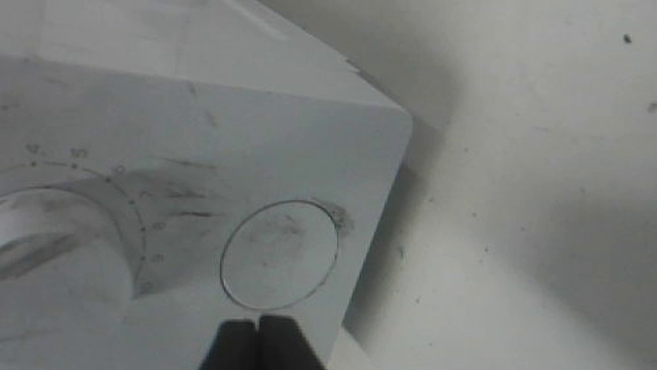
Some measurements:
Q: What would you say the width of the round button seen at (281, 254) is, in millimetres?
A: about 35 mm
Q: What's the z-distance of the round button seen at (281, 254) from the camera, in millimetres?
A: about 181 mm
